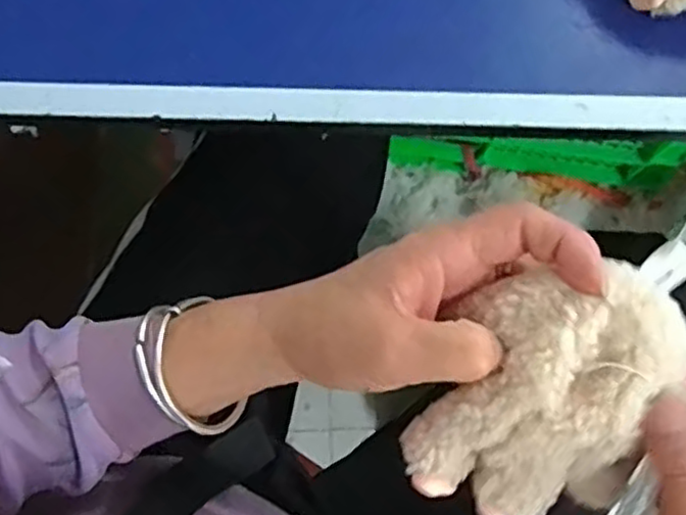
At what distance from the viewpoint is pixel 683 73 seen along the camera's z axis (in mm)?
406

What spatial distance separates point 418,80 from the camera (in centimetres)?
41.0

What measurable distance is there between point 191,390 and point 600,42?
0.299 metres

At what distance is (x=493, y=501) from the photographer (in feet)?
0.986

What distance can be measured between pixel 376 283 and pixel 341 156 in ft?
0.936

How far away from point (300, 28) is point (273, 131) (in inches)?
4.68

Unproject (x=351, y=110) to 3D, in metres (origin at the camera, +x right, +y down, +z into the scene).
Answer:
(0.003, -0.081, 0.388)

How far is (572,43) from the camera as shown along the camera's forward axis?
16.12 inches

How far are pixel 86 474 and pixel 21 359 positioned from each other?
0.067 meters

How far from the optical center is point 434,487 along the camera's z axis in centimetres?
30.4

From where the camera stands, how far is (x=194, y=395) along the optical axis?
335mm

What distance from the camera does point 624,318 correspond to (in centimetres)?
27.4

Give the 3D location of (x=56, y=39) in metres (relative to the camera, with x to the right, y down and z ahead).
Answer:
(-0.167, -0.126, 0.394)

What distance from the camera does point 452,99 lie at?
392 millimetres

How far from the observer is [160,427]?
0.353 m

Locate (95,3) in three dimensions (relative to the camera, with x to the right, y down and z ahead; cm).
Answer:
(-14.6, -14.9, 40.0)
